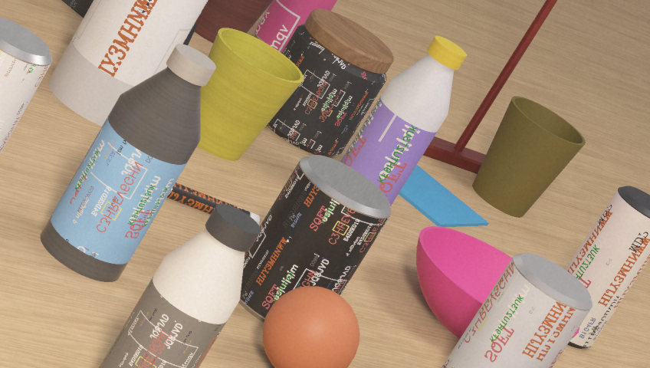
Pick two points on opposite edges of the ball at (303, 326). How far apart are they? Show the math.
Real size: about 6.3 cm
Endpoints: (263, 326), (358, 326)
Apparent size = 358 - 263 = 95 px
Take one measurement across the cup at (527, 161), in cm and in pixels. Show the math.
Real size: about 6.7 cm
Endpoints: (493, 139), (553, 179)
Apparent size = sqrt((553 - 493)^2 + (179 - 139)^2) = 72 px
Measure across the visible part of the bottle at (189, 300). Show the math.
Real size: about 5.0 cm
Endpoints: (151, 278), (225, 322)
Apparent size = sqrt((225 - 151)^2 + (322 - 278)^2) = 86 px
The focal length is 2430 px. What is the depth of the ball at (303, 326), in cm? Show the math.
Depth = focal length * real size / apparent size = 2430 * 6.3 / 95 = 161.1 cm
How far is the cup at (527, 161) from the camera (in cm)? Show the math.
Depth = focal length * real size / apparent size = 2430 * 6.7 / 72 = 226.1 cm
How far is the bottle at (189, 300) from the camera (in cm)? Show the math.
Depth = focal length * real size / apparent size = 2430 * 5.0 / 86 = 141.3 cm
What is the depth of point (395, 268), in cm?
194.5
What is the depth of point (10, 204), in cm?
164.2
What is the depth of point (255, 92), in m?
1.920
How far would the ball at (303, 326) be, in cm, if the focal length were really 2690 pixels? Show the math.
Depth = focal length * real size / apparent size = 2690 * 6.3 / 95 = 178.4 cm
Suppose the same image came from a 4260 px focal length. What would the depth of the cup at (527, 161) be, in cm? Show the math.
Depth = focal length * real size / apparent size = 4260 * 6.7 / 72 = 396.4 cm
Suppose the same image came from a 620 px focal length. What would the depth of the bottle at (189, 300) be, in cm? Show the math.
Depth = focal length * real size / apparent size = 620 * 5.0 / 86 = 36.0 cm
